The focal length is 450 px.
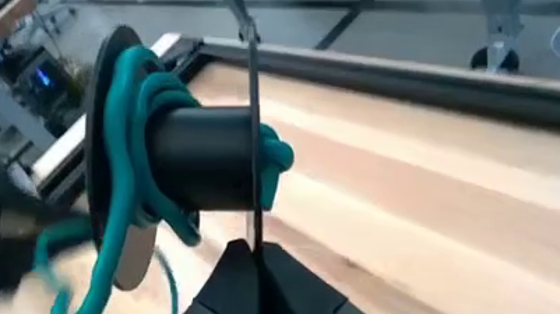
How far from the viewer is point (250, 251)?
9.6cm

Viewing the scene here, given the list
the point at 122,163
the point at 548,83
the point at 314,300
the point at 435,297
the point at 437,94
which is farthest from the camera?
the point at 437,94

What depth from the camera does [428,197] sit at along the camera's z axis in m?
0.325

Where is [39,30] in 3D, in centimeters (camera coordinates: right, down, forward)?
(-233.5, -124.6, 416.2)

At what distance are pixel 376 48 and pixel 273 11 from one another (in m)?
0.804

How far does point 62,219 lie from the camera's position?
0.242 meters

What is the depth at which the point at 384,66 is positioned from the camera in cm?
41.7

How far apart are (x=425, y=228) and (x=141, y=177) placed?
0.802 feet

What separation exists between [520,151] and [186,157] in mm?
274

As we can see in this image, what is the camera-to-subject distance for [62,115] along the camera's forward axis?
7.948ft

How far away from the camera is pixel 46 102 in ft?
7.705

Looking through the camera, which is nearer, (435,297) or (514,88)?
(435,297)

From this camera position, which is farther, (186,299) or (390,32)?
(390,32)

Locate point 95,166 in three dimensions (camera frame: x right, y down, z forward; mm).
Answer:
(-43, 2, 100)

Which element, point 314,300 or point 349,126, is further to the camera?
point 349,126

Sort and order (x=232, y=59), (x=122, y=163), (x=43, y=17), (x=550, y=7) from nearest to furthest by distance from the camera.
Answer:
(x=122, y=163), (x=232, y=59), (x=550, y=7), (x=43, y=17)

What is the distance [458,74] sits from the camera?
37.0 centimetres

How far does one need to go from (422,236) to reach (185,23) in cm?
284.9

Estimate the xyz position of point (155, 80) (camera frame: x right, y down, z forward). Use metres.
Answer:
(-0.033, -0.020, 0.116)

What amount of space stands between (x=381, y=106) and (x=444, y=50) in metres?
1.341

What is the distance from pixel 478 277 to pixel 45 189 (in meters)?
0.503

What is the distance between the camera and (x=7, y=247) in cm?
20.7

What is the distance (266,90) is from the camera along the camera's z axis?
19.88 inches
